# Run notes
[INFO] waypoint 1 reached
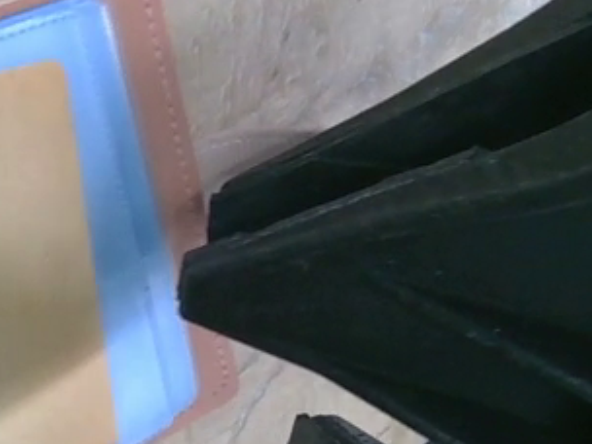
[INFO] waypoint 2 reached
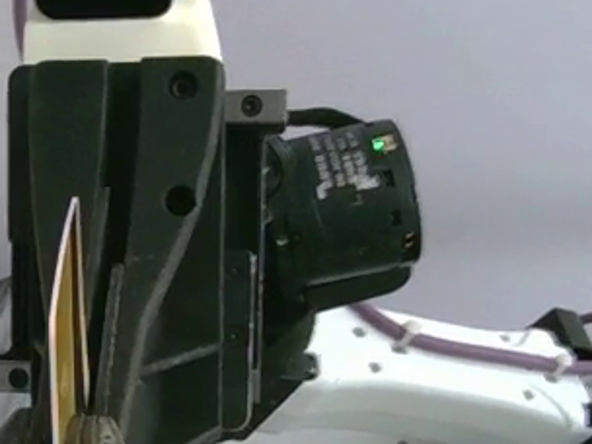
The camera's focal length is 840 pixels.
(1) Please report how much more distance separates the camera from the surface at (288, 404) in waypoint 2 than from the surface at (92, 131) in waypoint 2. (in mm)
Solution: 158 mm.
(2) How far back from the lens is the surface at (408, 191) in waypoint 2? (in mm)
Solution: 307 mm.
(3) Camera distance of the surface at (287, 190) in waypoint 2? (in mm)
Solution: 302 mm.
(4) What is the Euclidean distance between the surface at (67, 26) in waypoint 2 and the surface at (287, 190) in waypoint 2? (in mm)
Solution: 99 mm.
